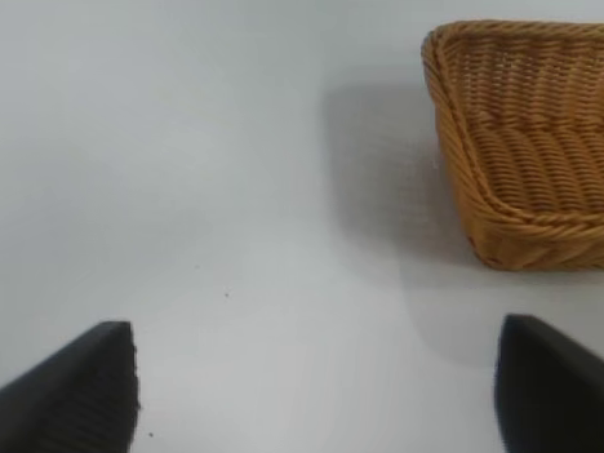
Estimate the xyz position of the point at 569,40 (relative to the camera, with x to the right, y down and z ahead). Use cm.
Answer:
(19.5, -13.6, 48.2)

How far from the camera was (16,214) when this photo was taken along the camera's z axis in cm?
45.2

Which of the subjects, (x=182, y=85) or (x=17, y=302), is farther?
(x=182, y=85)

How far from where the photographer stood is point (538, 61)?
492mm

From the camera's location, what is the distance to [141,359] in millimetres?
391

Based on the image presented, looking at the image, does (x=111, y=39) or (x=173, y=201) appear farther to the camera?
(x=111, y=39)

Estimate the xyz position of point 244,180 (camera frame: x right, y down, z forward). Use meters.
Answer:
(-0.042, -0.034, 0.486)

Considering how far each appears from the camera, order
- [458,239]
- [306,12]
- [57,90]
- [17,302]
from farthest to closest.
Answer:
[306,12] → [57,90] → [458,239] → [17,302]

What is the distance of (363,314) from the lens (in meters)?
0.421

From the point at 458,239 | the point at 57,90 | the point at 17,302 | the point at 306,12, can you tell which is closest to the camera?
the point at 17,302

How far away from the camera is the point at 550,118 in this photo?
52.0 centimetres

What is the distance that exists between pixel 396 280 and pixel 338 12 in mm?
303

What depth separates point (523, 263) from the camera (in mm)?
419

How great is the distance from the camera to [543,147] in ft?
1.657

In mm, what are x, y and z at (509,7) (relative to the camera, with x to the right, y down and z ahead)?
(204, -216, 654)

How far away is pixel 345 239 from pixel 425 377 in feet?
0.364

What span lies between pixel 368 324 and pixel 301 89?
227mm

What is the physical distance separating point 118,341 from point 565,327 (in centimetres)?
37.3

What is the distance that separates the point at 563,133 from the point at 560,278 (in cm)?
13.1

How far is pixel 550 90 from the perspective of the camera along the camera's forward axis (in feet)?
1.667

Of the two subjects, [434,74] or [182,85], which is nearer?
[434,74]

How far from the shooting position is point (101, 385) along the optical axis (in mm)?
106

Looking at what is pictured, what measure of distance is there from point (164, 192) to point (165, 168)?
0.079 feet
